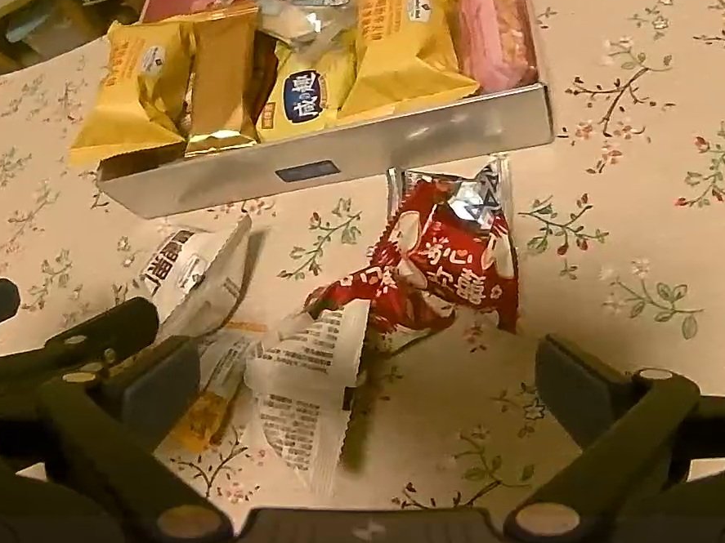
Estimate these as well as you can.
Input: If the picture were mirrored horizontally, on which side of the red wrapper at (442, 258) would the white packet at (192, 276) show up, right or left? Format: JSON
Output: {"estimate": "right"}
Input: Drawing a vertical line through the red wrapper, how many of the white packet at (192, 276) and the red wrapper lie strictly to its left in the picture: none or one? Format: JSON
Output: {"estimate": "one"}
